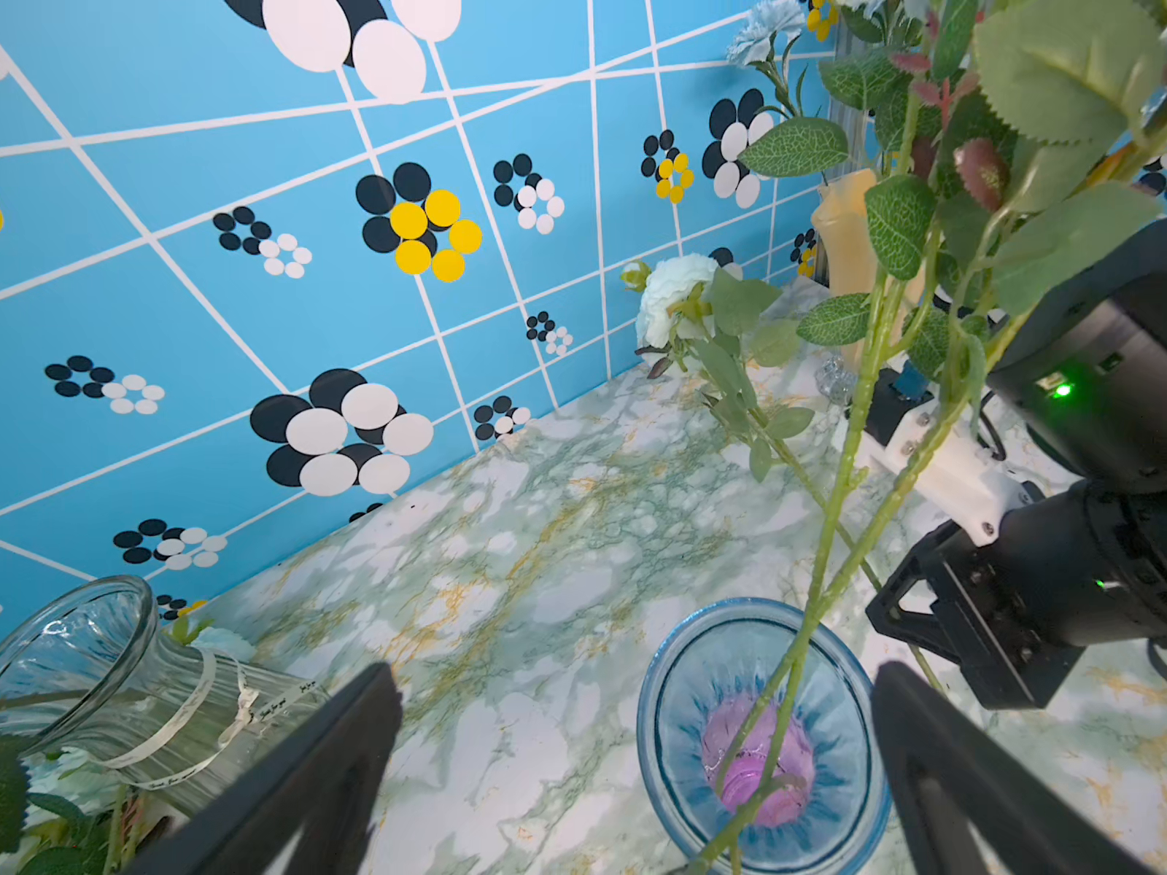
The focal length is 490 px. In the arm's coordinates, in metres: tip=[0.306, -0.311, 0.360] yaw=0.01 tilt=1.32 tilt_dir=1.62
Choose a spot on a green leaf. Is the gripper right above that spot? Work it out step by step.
Green leaf: pixel (803, 147)
Where the gripper would land: (679, 842)
Gap right in the image ~ 0.072 m
Gap up in the image ~ 0.158 m
Image right, in the arm's axes = (cos(yaw), sin(yaw)) = (cos(0.01), sin(0.01)) = (1.000, 0.010)
Image up, in the arm's axes = (-sin(yaw), cos(yaw)) = (-0.010, 1.000)
Move = gap right * image right + gap up * image up = 0.072 * (1.000, 0.010) + 0.158 * (-0.010, 1.000) = (0.070, 0.159) m
Target = tip + move = (0.306, -0.311) + (0.070, 0.159) = (0.376, -0.152) m
Length of the move = sqrt(0.070**2 + 0.159**2) = 0.174 m
Lined up (within 0.02 m)? 0.174 >= 0.02, so no
